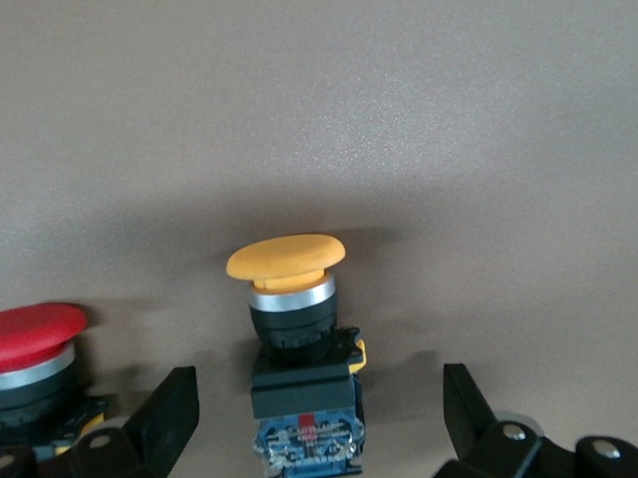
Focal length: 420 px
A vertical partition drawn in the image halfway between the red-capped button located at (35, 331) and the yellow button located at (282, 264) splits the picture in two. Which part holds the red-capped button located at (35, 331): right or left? left
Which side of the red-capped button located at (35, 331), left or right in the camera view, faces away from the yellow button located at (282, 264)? left
